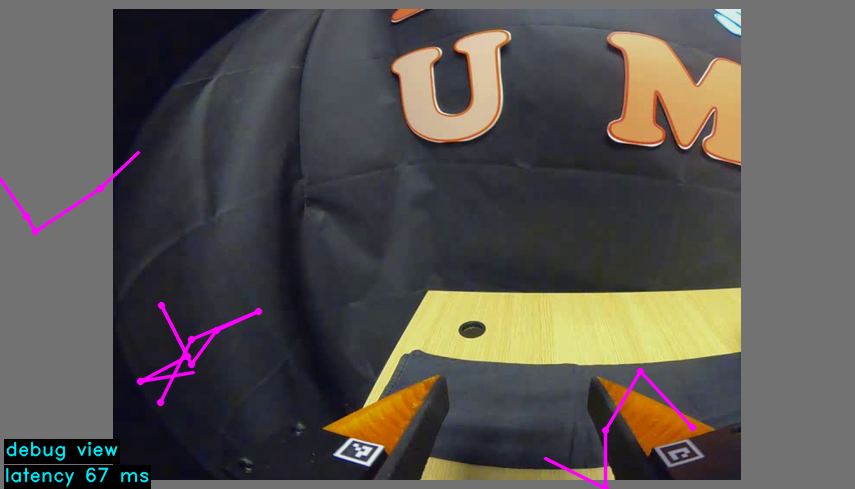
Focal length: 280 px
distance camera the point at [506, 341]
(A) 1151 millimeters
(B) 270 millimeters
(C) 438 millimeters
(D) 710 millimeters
(C) 438 millimeters
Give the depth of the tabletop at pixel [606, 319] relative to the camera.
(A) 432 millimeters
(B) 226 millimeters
(A) 432 millimeters
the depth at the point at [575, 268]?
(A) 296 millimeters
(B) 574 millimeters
(B) 574 millimeters
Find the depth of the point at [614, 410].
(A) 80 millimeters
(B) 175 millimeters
(A) 80 millimeters
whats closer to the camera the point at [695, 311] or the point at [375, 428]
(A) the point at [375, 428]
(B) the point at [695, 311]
(A) the point at [375, 428]
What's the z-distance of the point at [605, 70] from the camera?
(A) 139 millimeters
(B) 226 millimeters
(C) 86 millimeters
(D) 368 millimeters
(D) 368 millimeters
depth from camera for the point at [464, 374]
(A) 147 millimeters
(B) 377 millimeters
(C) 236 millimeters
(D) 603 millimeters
(B) 377 millimeters
